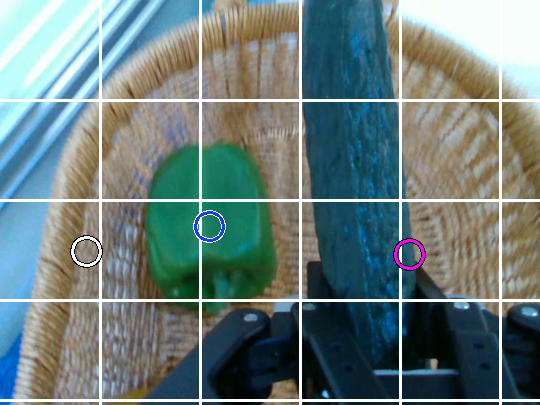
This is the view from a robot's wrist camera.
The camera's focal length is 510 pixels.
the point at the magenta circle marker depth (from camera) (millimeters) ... 149
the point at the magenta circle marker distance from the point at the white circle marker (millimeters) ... 185
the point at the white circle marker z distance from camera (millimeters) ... 272
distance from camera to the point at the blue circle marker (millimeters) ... 254
